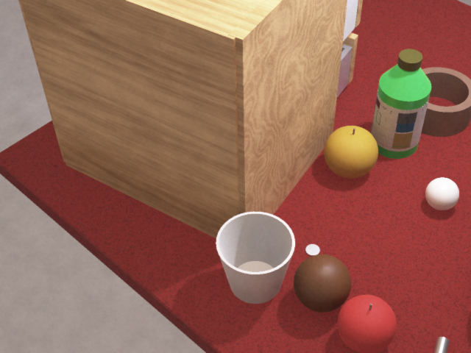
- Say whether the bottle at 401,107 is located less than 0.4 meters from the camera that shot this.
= no
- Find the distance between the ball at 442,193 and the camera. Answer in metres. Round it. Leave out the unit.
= 0.93
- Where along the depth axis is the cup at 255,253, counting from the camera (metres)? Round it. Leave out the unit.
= 0.89
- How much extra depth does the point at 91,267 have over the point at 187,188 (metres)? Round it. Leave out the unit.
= 1.13
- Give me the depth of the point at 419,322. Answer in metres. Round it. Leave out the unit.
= 0.84
